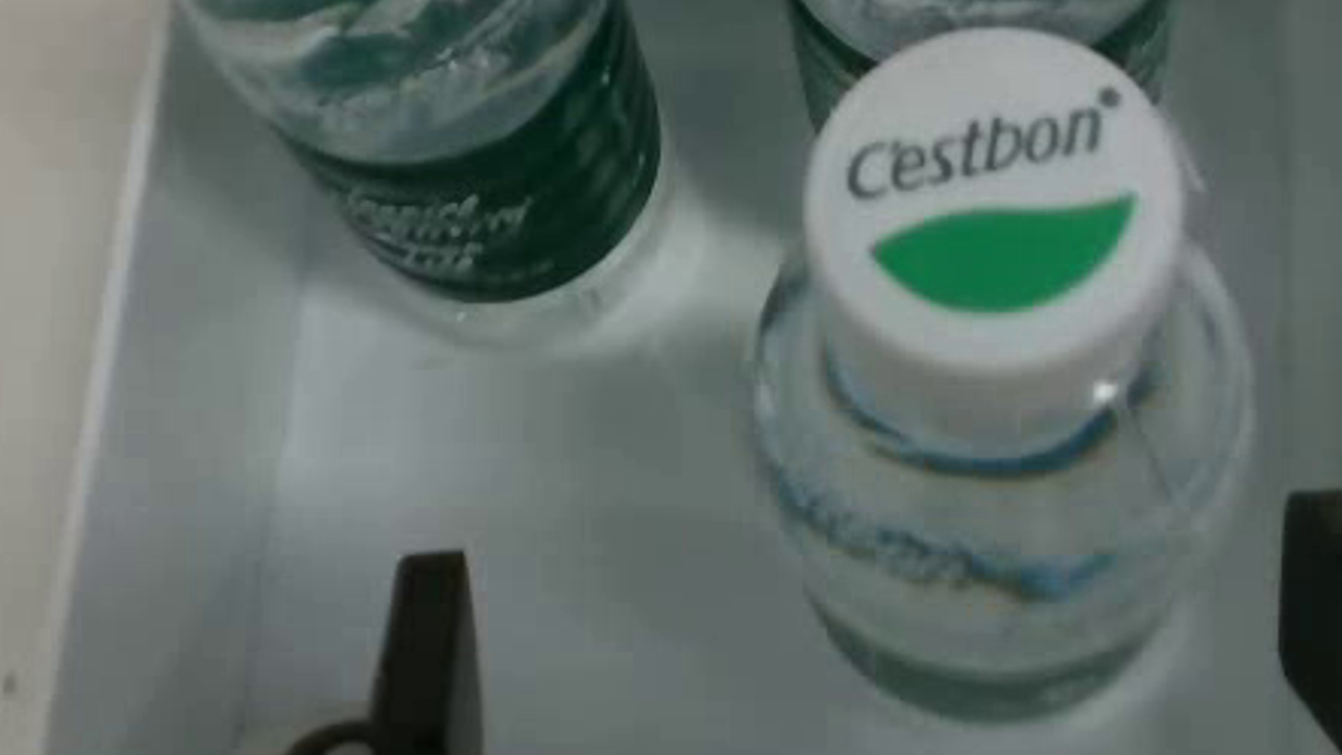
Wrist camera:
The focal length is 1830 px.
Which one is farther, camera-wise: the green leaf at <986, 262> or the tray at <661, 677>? tray
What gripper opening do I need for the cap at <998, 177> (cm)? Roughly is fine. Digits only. 3
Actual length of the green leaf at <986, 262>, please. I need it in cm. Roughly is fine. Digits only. 2
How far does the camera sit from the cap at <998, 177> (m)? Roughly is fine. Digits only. 0.16
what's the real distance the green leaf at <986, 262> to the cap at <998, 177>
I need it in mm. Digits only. 8
